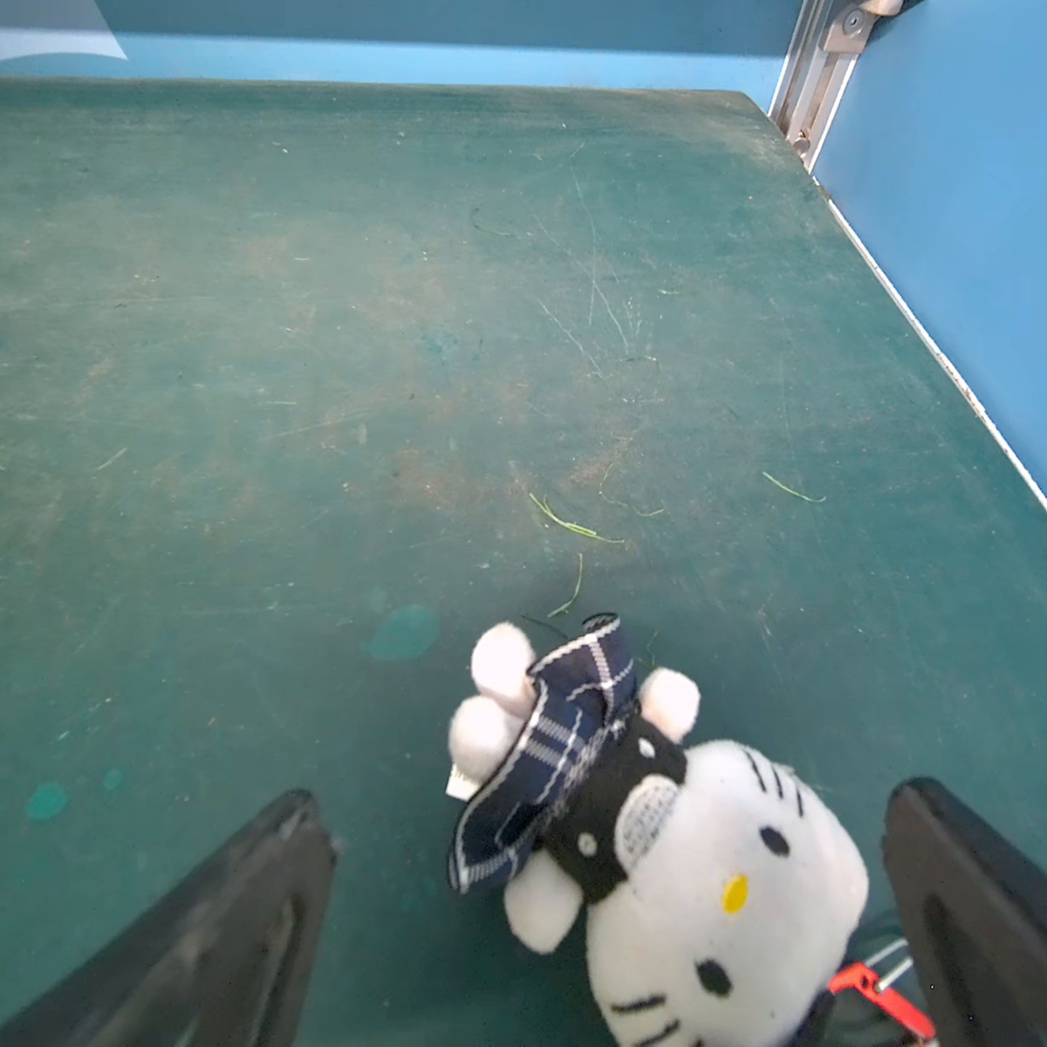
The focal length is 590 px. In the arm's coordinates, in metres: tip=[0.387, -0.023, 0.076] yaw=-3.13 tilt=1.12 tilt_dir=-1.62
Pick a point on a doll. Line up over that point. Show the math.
Doll: pixel (660, 853)
Going straight down, the gripper lands at: (597, 859)
Offset right in the image ~ 0.012 m
Offset up in the image ~ 0.001 m
Image right, in the arm's axes = (cos(yaw), sin(yaw)) = (cos(-3.13), sin(-3.13)) = (-1.000, -0.012)
Image up, in the arm's axes = (-sin(yaw), cos(yaw)) = (0.012, -1.000)
Move = offset right * image right + offset up * image up = 0.012 * (-1.000, -0.012) + 0.001 * (0.012, -1.000) = (-0.012, -0.001) m
Goal = tip + move = (0.387, -0.023) + (-0.012, -0.001) = (0.375, -0.024) m
Distance to move = sqrt((-0.012)**2 + (-0.001)**2) = 0.012 m
Lined up already (within 0.02 m)? 0.012 < 0.02, so yes
